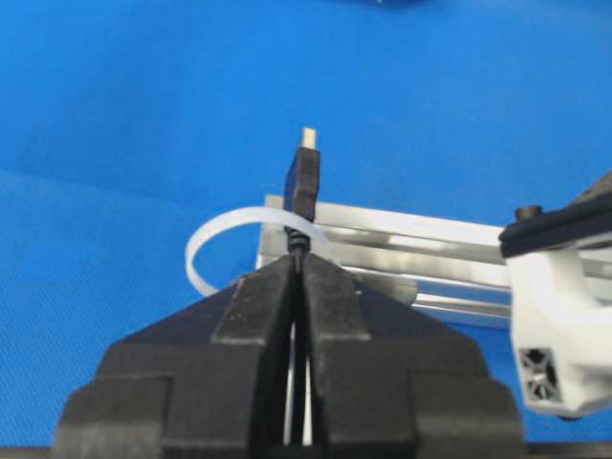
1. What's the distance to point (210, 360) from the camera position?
9.0cm from the camera.
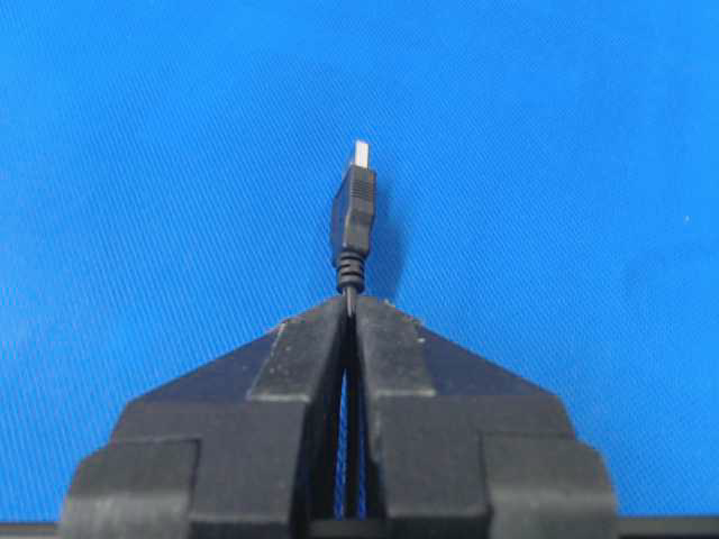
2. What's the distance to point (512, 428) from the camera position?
8.7cm from the camera.
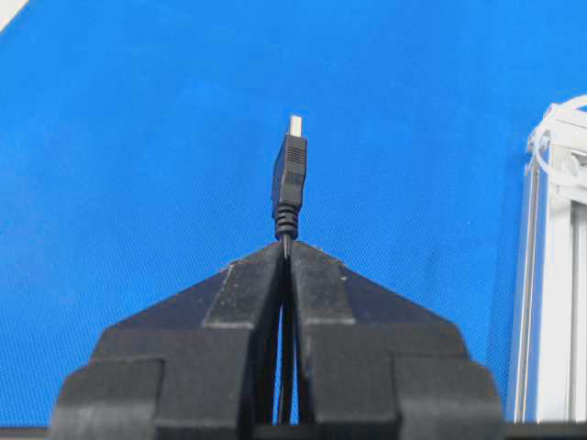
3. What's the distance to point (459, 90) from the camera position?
33.9cm from the camera.
